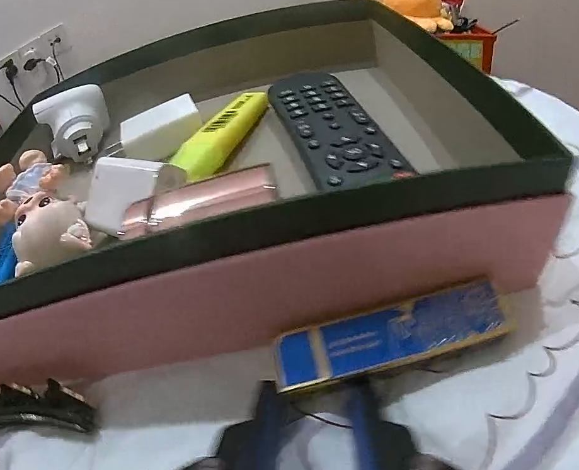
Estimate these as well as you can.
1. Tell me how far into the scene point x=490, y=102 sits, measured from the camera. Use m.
0.133 m
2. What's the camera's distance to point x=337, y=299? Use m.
0.118 m
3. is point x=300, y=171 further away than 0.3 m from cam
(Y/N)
N
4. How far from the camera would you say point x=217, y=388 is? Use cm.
12.4 cm
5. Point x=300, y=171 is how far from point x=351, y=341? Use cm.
10.4 cm
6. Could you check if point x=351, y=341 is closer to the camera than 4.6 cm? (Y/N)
N
